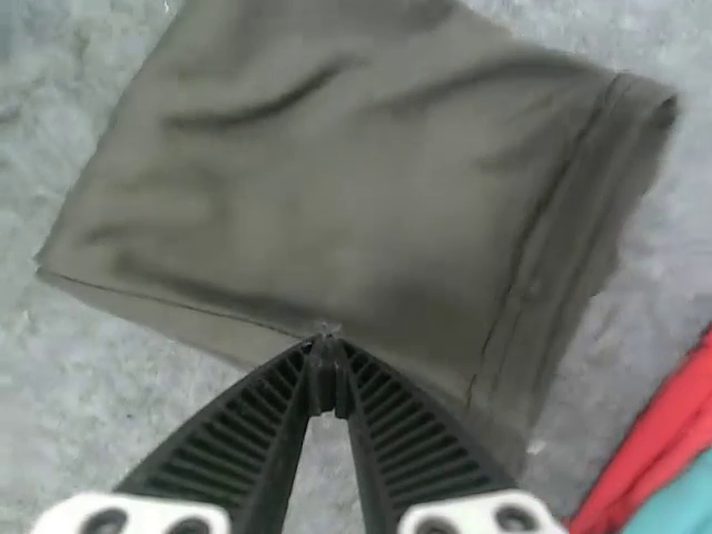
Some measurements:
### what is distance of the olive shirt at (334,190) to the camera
Estimated at 18.5 centimetres.

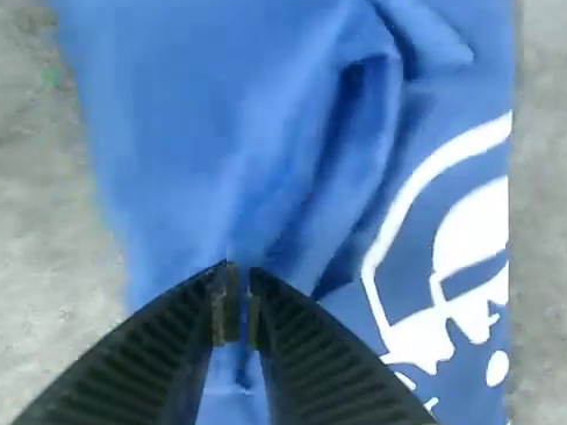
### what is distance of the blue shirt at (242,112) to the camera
Estimated at 14.2 centimetres.

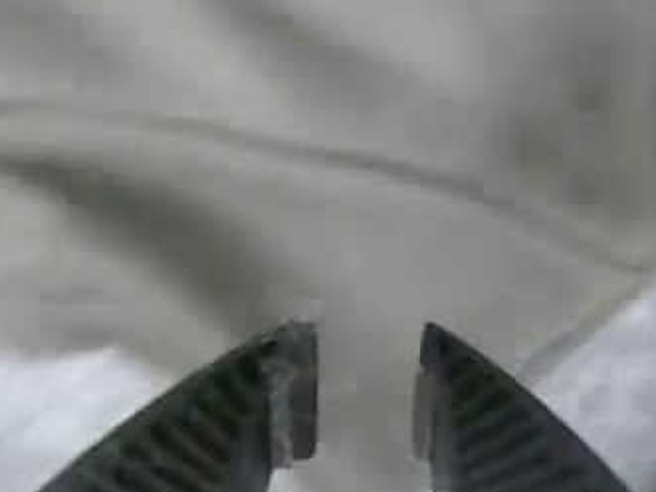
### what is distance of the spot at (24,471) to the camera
Estimated at 22.4 centimetres.

